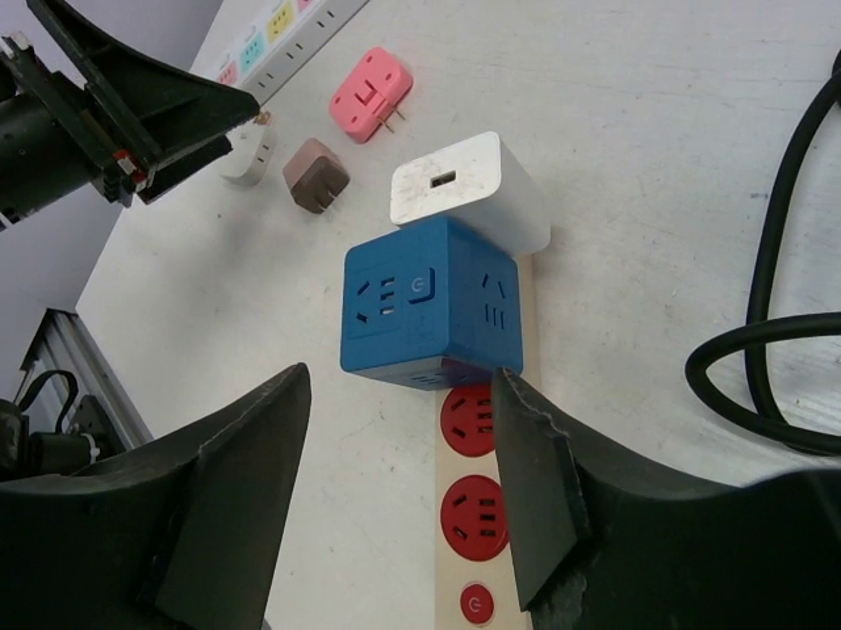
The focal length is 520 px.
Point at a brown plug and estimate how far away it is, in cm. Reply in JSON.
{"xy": [317, 176], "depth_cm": 38.6}
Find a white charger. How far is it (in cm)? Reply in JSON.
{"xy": [475, 183], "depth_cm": 20.8}
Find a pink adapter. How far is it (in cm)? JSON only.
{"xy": [377, 84], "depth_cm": 38.5}
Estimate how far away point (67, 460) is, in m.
0.470
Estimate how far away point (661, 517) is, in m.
0.047
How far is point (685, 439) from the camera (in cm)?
21.6
